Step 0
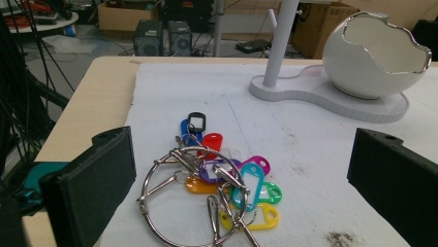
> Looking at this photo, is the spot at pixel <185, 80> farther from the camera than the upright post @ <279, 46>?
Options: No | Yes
Yes
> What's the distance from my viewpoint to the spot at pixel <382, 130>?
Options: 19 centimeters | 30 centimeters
30 centimeters
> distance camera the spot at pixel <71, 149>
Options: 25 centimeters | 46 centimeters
25 centimeters
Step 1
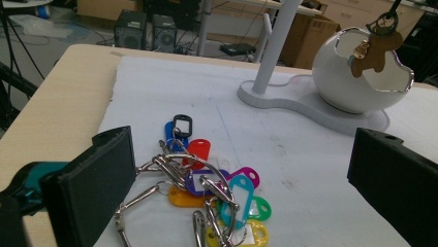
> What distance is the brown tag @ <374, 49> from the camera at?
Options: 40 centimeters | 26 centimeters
26 centimeters
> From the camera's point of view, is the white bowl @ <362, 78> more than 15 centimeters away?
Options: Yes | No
Yes
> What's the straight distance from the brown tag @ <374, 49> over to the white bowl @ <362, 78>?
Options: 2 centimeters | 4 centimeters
4 centimeters
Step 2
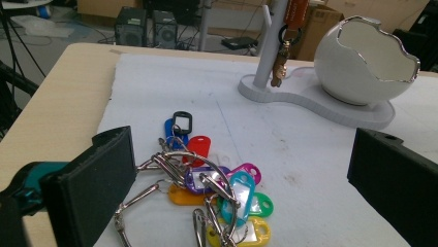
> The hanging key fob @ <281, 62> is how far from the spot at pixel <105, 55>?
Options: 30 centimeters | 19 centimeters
30 centimeters
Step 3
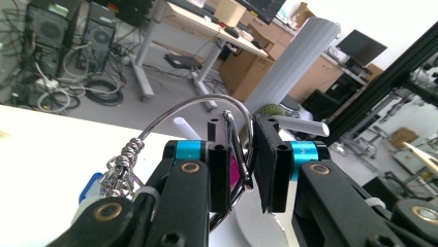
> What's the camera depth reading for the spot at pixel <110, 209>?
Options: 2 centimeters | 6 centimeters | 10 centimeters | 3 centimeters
6 centimeters
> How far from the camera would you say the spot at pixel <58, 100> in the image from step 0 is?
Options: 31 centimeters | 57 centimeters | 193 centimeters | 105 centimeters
105 centimeters
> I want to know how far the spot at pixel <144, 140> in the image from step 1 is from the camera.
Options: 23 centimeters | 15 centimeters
23 centimeters
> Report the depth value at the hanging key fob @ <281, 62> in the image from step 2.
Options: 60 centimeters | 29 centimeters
29 centimeters
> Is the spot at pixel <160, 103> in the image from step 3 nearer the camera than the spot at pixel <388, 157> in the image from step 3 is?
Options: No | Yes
Yes
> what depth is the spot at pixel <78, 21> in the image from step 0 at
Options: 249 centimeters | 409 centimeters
249 centimeters
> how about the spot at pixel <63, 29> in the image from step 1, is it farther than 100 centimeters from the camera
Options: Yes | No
Yes
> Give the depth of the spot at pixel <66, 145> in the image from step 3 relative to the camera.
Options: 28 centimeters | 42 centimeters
28 centimeters
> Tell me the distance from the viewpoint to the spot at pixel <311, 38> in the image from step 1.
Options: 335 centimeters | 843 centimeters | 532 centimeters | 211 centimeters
211 centimeters
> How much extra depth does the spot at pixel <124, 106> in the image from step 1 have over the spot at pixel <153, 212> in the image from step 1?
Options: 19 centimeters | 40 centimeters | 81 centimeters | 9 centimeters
9 centimeters
